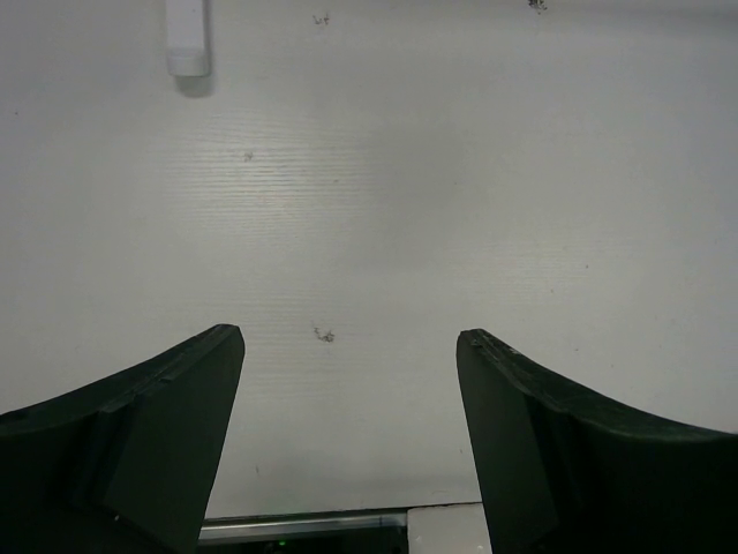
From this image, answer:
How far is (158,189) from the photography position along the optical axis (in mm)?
365

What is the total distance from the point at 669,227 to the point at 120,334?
0.48 m

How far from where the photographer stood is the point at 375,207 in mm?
380

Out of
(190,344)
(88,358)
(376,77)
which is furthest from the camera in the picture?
(376,77)

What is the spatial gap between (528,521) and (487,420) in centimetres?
3.0

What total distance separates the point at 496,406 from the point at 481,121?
342 millimetres

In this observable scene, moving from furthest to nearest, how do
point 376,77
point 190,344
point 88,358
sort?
point 376,77
point 88,358
point 190,344

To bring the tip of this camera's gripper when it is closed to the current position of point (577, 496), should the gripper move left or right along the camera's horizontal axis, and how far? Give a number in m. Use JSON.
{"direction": "right", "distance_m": 0.037}

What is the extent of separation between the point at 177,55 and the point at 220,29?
51 millimetres

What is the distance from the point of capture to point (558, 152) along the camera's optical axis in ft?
1.30

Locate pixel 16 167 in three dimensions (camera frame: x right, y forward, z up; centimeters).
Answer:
(-27.8, 35.6, 9.3)

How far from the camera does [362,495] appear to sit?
0.36m

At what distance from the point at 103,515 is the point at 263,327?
29.5cm

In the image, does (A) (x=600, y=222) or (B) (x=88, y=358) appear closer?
(B) (x=88, y=358)

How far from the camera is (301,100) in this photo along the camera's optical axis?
14.97 inches

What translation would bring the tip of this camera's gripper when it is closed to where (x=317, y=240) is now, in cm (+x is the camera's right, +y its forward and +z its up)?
(-3.3, 22.4, 5.3)

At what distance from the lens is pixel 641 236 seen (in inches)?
15.67

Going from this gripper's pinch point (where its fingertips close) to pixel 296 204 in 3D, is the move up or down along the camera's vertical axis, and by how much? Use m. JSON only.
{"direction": "up", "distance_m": 0.082}

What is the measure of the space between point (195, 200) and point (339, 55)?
0.17 meters

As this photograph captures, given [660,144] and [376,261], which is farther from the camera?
[660,144]

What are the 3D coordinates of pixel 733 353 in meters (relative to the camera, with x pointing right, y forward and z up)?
(0.330, 0.398, -0.062)

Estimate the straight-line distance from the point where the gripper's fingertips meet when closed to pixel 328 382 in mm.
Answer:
227

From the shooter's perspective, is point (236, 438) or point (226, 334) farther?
point (236, 438)

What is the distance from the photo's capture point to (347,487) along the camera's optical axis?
0.36 m

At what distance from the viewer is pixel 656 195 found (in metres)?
0.40

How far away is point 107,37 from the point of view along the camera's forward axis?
37.0 centimetres

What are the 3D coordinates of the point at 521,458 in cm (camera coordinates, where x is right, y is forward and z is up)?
(3.1, 8.9, -3.5)
